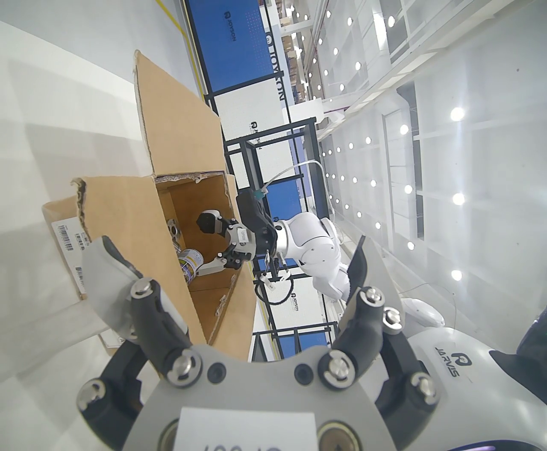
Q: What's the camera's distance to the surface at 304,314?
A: Around 3274 mm
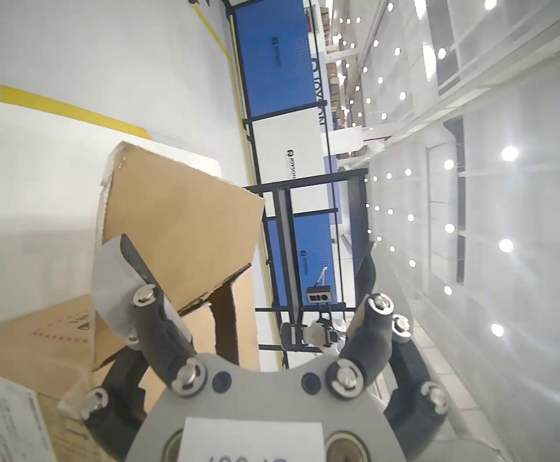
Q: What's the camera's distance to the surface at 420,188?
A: Around 4711 mm
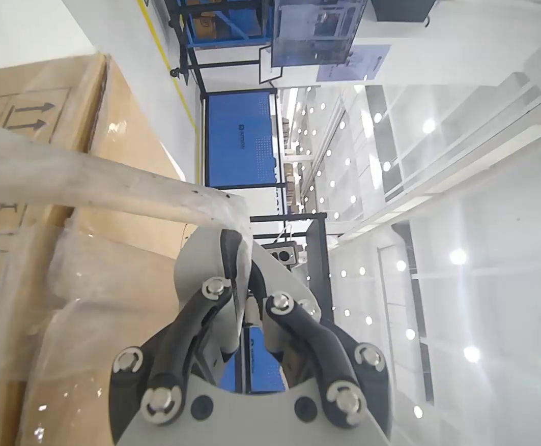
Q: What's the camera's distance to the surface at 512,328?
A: Around 3303 mm
